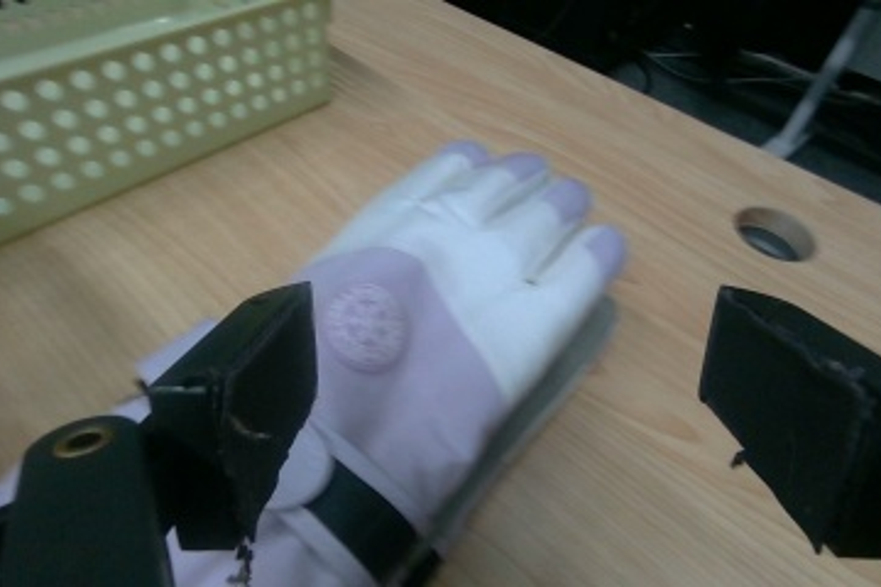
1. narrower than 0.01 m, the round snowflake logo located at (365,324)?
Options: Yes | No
No
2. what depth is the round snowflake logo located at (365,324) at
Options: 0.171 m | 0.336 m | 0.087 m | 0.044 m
0.171 m
